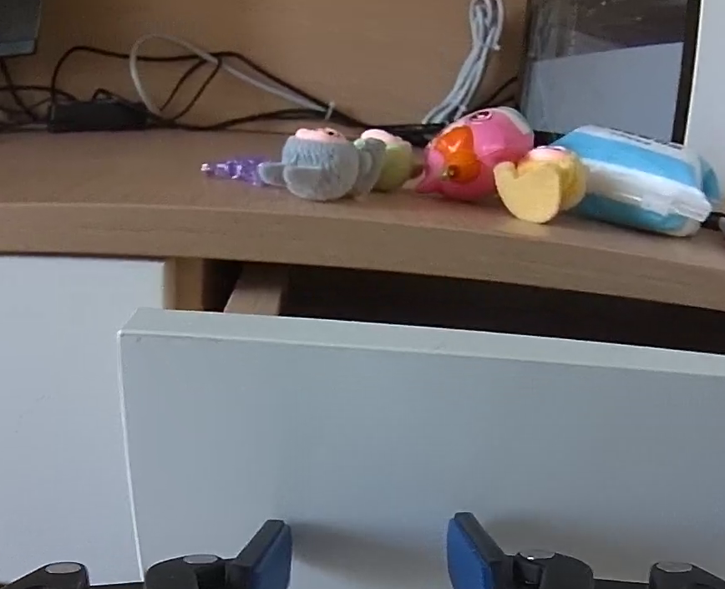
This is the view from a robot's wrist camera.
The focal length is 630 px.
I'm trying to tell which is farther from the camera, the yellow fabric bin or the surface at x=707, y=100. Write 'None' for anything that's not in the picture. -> None
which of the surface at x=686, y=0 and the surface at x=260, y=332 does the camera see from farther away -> surface at x=686, y=0
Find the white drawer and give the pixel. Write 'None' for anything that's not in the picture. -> x=531, y=425
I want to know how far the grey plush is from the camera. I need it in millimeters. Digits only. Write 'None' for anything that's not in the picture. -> 232
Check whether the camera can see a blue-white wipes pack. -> Yes
